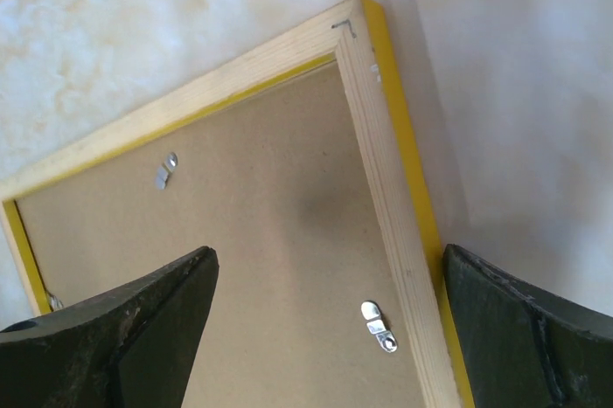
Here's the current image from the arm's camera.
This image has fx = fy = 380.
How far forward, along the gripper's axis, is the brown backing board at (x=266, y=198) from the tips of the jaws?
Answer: ~4.1 centimetres.
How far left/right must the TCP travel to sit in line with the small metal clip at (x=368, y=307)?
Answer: Right by 1.7 centimetres.
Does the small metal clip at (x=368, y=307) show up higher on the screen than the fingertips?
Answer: No.
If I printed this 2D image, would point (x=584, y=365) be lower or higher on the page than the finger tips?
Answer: Lower.
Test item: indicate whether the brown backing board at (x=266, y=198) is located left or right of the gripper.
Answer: Left.
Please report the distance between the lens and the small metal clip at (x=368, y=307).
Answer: ~17.0 centimetres.
